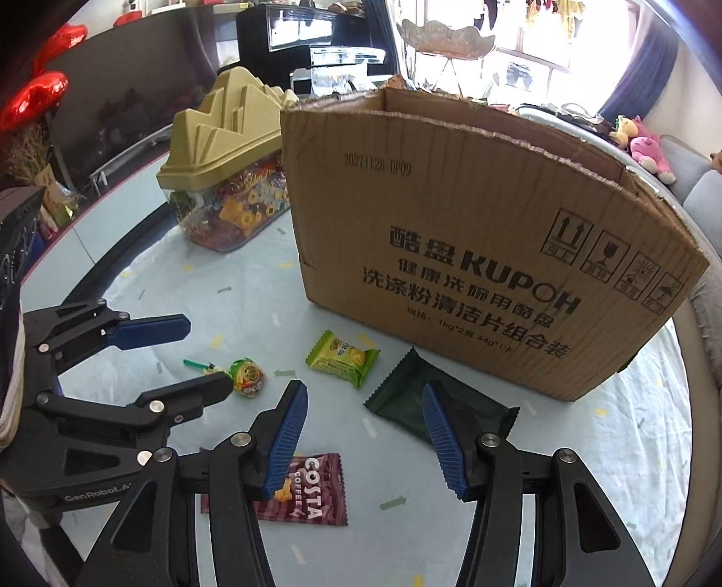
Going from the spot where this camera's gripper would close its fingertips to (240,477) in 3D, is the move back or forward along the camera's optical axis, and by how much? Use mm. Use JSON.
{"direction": "back", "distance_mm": 69}

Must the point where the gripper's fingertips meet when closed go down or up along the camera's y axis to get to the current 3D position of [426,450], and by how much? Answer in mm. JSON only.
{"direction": "down", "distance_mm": 50}

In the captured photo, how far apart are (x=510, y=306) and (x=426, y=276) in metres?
0.048

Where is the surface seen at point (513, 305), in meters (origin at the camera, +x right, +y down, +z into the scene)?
(0.077, -0.003, 0.129)

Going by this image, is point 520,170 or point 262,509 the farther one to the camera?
point 262,509

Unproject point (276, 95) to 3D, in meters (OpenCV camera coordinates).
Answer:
(-0.106, -0.258, 0.246)

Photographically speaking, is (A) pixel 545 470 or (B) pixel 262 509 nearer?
(A) pixel 545 470

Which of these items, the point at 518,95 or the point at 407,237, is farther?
the point at 518,95

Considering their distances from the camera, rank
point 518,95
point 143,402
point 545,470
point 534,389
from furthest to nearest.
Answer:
1. point 518,95
2. point 534,389
3. point 143,402
4. point 545,470

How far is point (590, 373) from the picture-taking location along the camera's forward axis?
0.428ft

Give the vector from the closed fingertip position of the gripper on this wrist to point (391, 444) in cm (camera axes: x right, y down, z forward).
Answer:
(1.5, 4.6, 2.9)

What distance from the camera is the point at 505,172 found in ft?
0.282

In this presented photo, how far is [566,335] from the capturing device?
0.402ft

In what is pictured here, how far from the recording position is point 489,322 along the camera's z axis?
0.147 m

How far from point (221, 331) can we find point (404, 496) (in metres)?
0.185

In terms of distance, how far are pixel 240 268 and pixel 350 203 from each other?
0.171m

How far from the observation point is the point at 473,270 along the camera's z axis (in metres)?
0.127

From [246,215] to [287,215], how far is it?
0.198ft

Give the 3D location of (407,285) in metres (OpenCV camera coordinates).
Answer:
(0.024, -0.015, 0.157)

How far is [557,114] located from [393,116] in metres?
2.034

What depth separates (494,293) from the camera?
0.131 m

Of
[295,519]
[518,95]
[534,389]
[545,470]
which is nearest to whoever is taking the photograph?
[545,470]

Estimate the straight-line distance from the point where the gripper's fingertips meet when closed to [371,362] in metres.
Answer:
0.054

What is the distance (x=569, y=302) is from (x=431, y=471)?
12.3 centimetres

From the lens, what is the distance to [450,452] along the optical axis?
7.9 centimetres

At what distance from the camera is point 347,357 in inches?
7.14

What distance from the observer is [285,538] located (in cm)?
11.7
